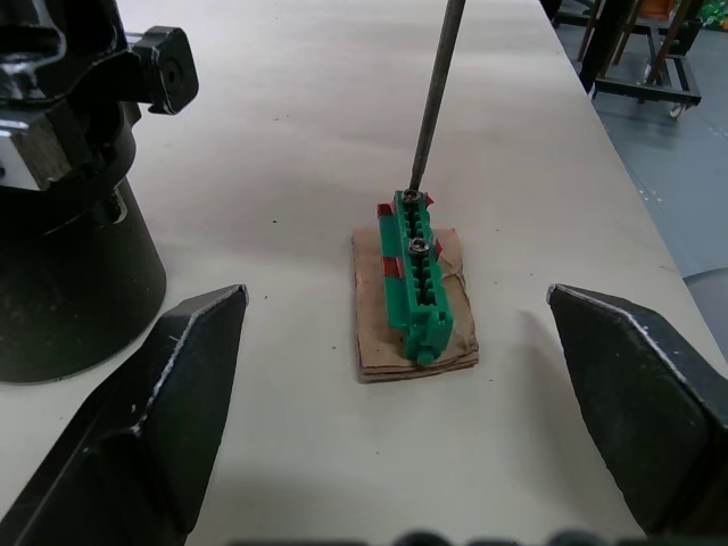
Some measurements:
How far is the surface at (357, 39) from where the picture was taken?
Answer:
25.3 cm
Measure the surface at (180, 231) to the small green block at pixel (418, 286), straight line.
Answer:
7.4 cm
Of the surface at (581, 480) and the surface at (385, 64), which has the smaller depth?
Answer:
the surface at (581, 480)
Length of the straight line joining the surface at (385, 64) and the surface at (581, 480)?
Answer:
20.4 cm
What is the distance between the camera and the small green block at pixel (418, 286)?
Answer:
10.1 cm
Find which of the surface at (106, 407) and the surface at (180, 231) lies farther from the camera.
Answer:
the surface at (180, 231)
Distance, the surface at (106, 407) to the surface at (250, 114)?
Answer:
15.2 cm
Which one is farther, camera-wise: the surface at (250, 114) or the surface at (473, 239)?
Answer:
the surface at (250, 114)
